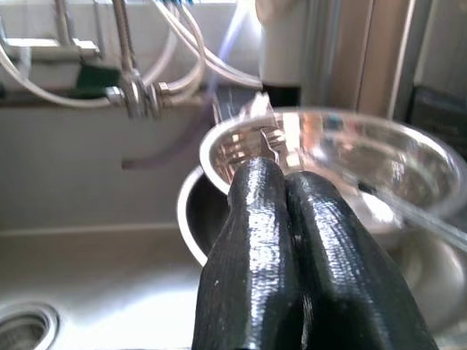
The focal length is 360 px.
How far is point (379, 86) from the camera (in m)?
0.35
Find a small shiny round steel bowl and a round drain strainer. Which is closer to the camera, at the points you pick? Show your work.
Small shiny round steel bowl: at (392, 156), depth ≈ 23.9 cm
Round drain strainer: at (22, 330), depth ≈ 47.0 cm
Compare the depths: 23.9 < 47.0
Answer: small shiny round steel bowl
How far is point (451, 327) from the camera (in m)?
0.16
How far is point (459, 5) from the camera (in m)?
0.44
